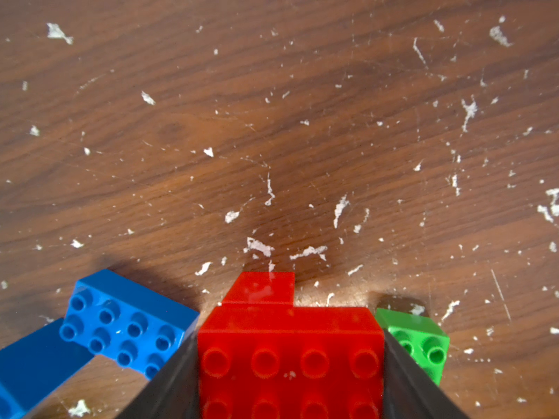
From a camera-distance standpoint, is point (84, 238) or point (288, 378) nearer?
point (288, 378)

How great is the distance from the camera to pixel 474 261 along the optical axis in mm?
130

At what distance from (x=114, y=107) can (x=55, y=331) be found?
0.13m

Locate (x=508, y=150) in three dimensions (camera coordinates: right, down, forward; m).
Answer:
(0.123, -0.029, 0.124)

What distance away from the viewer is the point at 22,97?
0.14 metres

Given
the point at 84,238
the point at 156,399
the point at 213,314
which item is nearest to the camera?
the point at 156,399

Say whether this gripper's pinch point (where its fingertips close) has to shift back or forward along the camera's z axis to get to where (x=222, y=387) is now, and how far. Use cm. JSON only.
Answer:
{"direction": "back", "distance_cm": 1.8}

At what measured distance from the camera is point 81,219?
0.474 ft

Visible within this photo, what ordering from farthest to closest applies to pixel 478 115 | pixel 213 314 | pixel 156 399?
pixel 478 115 > pixel 213 314 > pixel 156 399

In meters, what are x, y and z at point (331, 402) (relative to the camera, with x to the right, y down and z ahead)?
(0.016, 0.057, 0.074)

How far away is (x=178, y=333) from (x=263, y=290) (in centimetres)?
5.6

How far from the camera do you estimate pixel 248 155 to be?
0.13 meters

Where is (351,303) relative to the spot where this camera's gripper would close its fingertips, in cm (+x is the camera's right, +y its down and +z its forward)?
(4.1, 0.0, 4.2)

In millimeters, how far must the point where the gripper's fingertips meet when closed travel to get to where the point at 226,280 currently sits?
58

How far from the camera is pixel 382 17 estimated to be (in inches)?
4.86

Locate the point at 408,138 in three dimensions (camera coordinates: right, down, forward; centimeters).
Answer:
(7.0, -3.6, 12.7)

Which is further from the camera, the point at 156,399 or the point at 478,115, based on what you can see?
the point at 478,115

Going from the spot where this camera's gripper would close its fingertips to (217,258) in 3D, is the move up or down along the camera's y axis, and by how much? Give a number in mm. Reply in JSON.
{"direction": "up", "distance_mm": 24}

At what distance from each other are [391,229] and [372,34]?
0.323 feet

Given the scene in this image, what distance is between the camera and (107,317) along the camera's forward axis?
12.6 centimetres

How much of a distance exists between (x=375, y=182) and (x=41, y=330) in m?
0.21

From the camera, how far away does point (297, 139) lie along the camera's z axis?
0.13 metres

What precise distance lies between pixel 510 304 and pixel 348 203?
0.11 metres

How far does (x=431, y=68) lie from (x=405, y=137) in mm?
35

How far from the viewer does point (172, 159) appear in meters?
0.14

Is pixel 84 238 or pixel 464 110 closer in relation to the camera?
pixel 464 110

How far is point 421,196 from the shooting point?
129mm
